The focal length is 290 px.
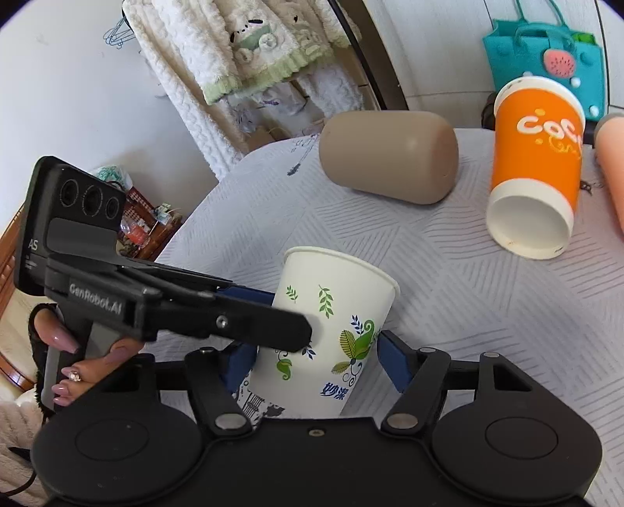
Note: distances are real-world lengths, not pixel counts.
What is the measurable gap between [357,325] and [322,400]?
37 millimetres

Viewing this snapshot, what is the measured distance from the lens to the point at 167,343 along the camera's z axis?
0.861ft

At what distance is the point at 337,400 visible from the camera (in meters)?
0.124

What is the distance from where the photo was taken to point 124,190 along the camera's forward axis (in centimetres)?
103.2

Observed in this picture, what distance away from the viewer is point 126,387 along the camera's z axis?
69 mm

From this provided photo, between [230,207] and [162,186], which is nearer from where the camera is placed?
[230,207]

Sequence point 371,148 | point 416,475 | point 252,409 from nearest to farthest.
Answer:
point 416,475 → point 252,409 → point 371,148

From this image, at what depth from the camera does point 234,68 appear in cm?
54.6

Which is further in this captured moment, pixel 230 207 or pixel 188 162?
pixel 188 162

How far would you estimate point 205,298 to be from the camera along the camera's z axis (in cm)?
10.5

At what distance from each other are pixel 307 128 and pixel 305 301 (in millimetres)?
1120

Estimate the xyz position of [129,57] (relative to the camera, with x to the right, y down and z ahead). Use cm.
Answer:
(-87.9, -101.4, 86.8)

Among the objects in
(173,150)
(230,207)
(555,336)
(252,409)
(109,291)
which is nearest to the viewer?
(109,291)

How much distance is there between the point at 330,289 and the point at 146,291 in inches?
2.86

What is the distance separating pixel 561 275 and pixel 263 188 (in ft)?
1.112

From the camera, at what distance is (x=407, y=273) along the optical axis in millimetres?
190

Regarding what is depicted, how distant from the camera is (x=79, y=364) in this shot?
126 millimetres

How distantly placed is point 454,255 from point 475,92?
31.46 inches

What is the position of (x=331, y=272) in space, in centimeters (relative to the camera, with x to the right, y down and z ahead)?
(0.7, 0.0, 12.0)

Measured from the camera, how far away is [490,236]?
6.91 inches

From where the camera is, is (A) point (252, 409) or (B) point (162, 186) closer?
(A) point (252, 409)

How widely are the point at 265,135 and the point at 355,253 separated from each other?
1.366 m

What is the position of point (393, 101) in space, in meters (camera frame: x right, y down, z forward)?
(0.323, -0.706, 1.022)
